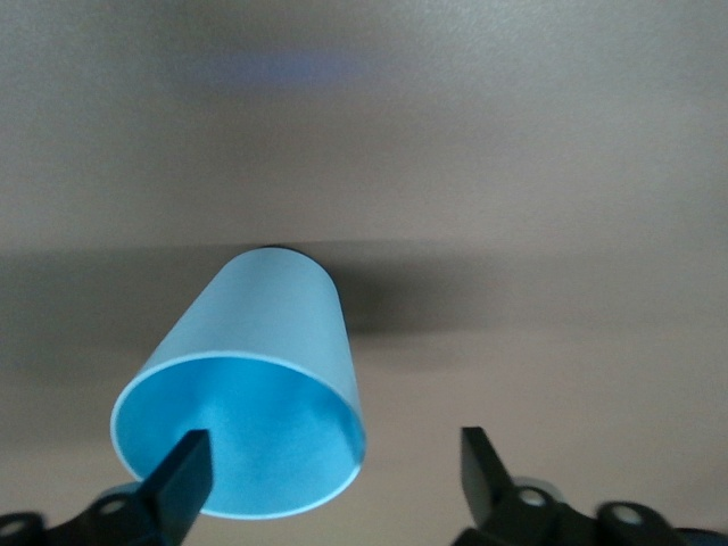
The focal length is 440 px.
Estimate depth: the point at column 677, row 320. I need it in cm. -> 22.0 cm
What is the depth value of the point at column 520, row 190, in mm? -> 182 mm
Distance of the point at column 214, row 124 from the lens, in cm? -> 16.4 cm
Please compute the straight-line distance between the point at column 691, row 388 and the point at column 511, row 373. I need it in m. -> 0.106 m
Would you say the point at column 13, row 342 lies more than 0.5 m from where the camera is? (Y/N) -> N
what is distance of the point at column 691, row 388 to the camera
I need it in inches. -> 9.6 in
